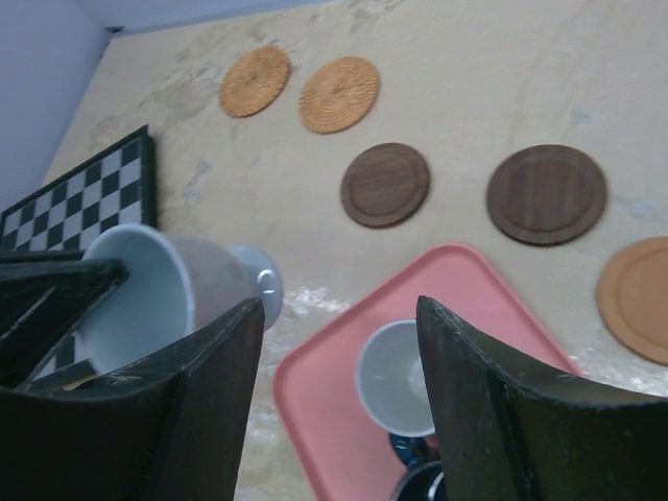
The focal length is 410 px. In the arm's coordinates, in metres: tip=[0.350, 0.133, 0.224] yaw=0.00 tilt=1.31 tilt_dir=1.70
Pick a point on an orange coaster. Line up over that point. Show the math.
Orange coaster: at (631, 292)
Spot straight below the gripper: (450, 374)
Offset right in the picture ≈ 0.132 m
Offset up in the picture ≈ 0.048 m
Picture right, in the arm's axes = (cos(yaw), sin(yaw)) = (cos(0.00), sin(0.00)) = (1.000, 0.000)
Picture up, in the arm's axes = (-sin(yaw), cos(yaw)) = (0.000, 1.000)
Move = offset right × picture right + offset up × picture up = 0.132 × (1.000, 0.000) + 0.048 × (0.000, 1.000) = (0.132, 0.048) m
Target = tip + move = (0.350, 0.133) + (0.132, 0.048) = (0.482, 0.181) m
Distance to move = √(0.132² + 0.048²) = 0.140 m
Lined up before the move (within 0.02 m)? 0.140 ≥ 0.02, so no
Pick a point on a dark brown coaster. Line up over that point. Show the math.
Dark brown coaster: at (546, 193)
Spot straight below the gripper: (450, 374)
Offset right in the picture ≈ 0.092 m
Offset up in the picture ≈ 0.135 m
Picture right, in the arm's axes = (cos(yaw), sin(yaw)) = (cos(0.00), sin(0.00)) = (1.000, 0.000)
Picture up, in the arm's axes = (-sin(yaw), cos(yaw)) = (0.000, 1.000)
Move = offset right × picture right + offset up × picture up = 0.092 × (1.000, 0.000) + 0.135 × (0.000, 1.000) = (0.092, 0.135) m
Target = tip + move = (0.350, 0.133) + (0.092, 0.135) = (0.442, 0.268) m
Distance to move = √(0.092² + 0.135²) = 0.163 m
Lined up before the move (within 0.02 m)? 0.163 ≥ 0.02, so no
